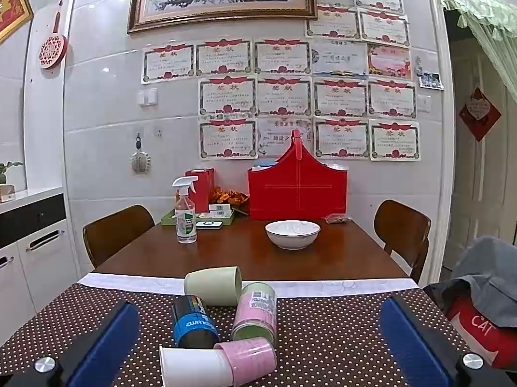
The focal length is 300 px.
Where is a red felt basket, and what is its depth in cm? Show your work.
Pixel: (297, 188)
Opposite edges: (248, 177), (347, 173)
Apparent size = √((347 - 248)² + (177 - 173)²) = 99 px
Physical size ≈ 41.3 cm
Distance from the camera = focal length × physical size / apparent size = 300 × 41.3 / 99 = 125.2 cm
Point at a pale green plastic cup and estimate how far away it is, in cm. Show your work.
Pixel: (212, 285)
Opposite edges: (211, 268), (214, 306)
Apparent size = √((214 - 211)² + (306 - 268)²) = 38 px
Physical size ≈ 7.4 cm
Distance from the camera = focal length × physical size / apparent size = 300 × 7.4 / 38 = 58.4 cm
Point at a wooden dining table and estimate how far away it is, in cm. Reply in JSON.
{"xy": [238, 251], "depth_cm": 87.2}
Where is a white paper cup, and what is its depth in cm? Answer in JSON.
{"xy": [195, 372], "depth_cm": 31.4}
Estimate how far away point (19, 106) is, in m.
1.25
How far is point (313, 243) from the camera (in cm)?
93.6
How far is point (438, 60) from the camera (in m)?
1.20
